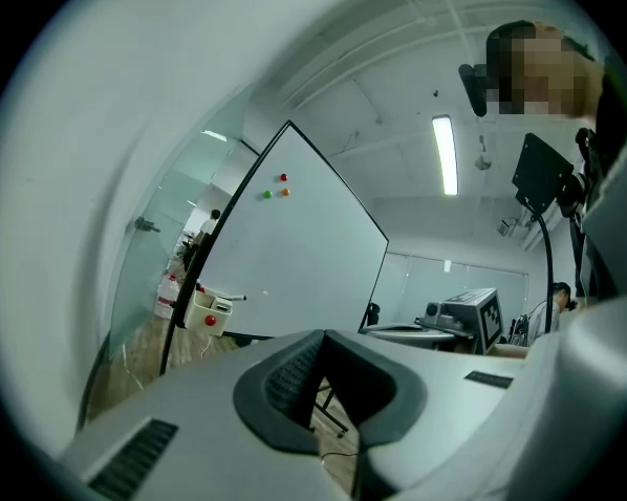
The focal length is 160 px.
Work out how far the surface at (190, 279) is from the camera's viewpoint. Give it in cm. 41.9 centimetres
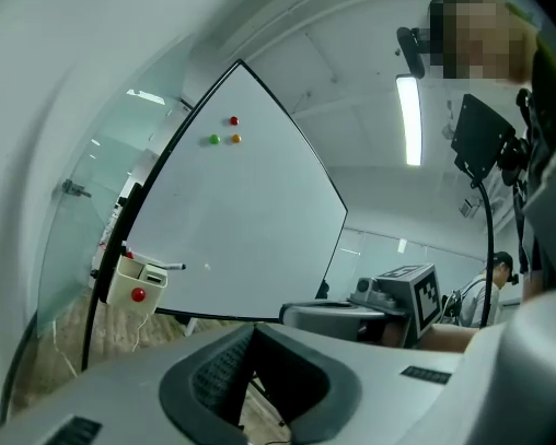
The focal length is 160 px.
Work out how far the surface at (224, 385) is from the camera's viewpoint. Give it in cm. 5.9 centimetres
